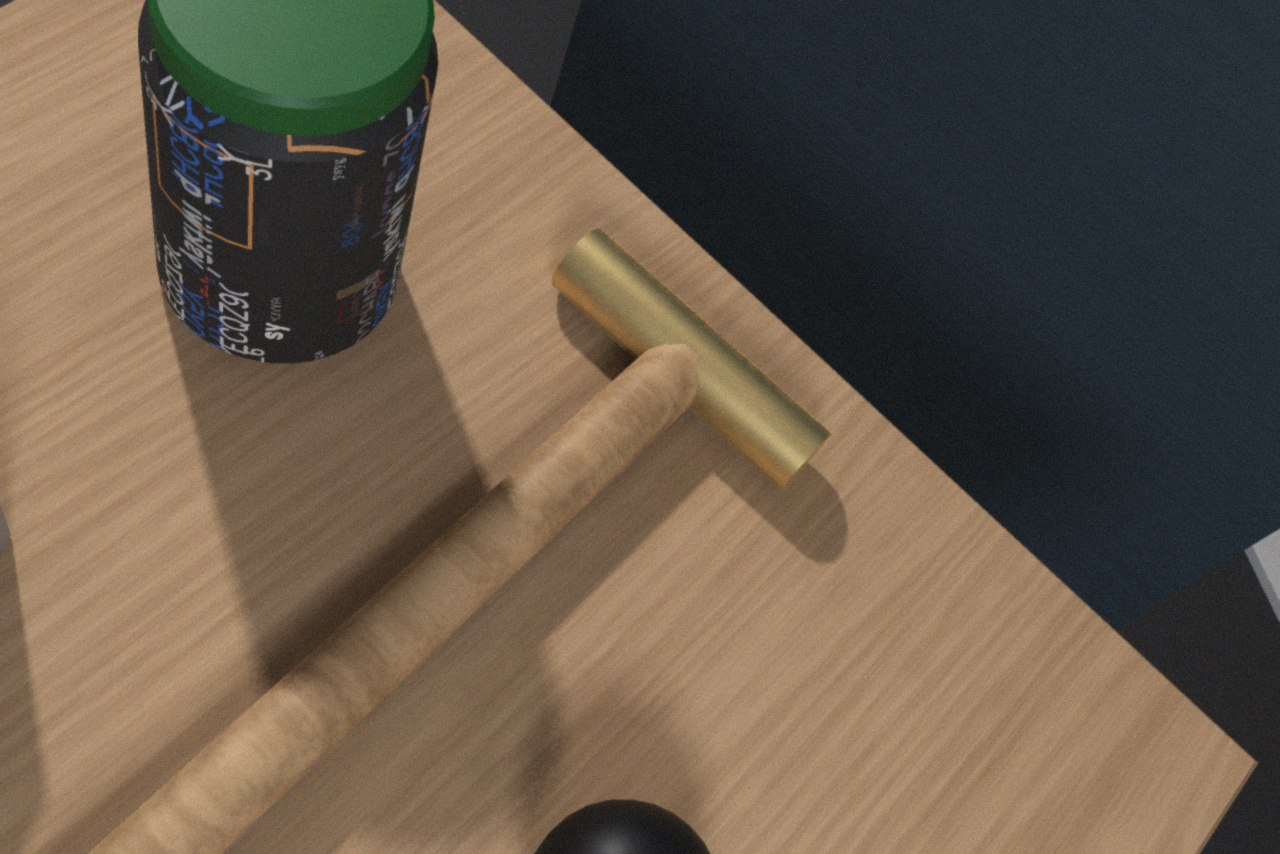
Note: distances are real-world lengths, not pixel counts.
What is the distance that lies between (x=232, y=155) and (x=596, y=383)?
0.550ft

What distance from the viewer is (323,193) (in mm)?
389

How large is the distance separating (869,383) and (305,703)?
24.20 inches

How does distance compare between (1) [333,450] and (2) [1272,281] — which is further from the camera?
(2) [1272,281]

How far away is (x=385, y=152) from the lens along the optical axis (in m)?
0.389

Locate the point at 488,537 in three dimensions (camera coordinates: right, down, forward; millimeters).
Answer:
(-47, 34, 437)

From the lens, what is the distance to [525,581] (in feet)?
1.513

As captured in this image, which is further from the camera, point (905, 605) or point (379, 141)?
point (905, 605)

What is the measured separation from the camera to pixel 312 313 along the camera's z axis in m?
0.444

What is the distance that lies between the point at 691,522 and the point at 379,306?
0.128 m

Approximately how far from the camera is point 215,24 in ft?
1.191

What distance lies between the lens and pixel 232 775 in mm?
387

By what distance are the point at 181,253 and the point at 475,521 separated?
0.121 meters

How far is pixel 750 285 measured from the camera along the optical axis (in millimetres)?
977

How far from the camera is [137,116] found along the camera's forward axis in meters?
0.504

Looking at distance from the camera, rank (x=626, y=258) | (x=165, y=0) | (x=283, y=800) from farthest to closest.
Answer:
1. (x=626, y=258)
2. (x=283, y=800)
3. (x=165, y=0)

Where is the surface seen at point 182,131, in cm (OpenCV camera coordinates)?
(-12.1, -7.8, 37.6)
